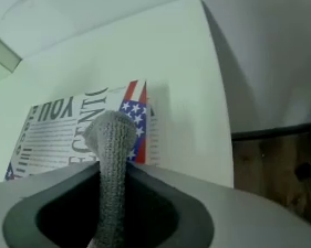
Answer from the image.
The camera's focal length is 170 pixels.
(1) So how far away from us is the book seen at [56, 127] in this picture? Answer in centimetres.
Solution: 15.6 cm
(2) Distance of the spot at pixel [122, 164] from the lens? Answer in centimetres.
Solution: 10.0 cm
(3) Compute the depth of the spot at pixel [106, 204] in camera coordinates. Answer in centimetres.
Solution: 9.3 cm
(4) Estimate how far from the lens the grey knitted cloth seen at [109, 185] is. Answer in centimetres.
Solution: 9.5 cm
